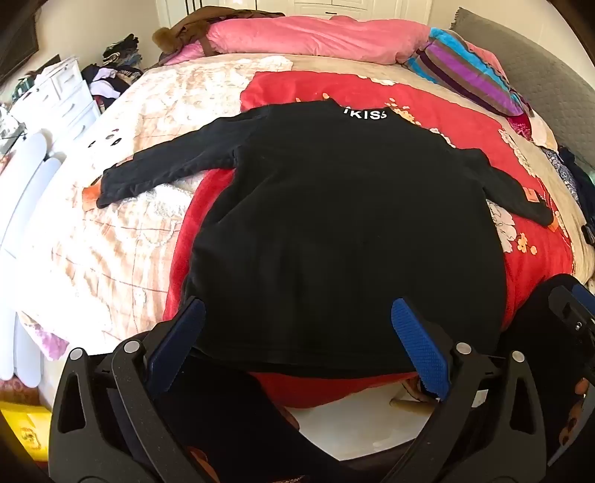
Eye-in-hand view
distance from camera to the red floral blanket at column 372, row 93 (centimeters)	48.0
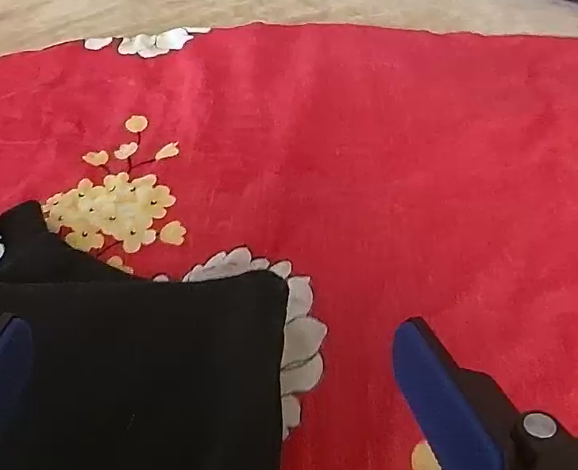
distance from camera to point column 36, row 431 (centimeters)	16.1
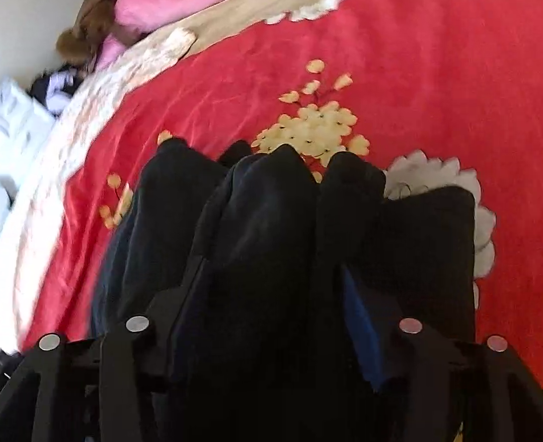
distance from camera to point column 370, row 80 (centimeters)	21.5
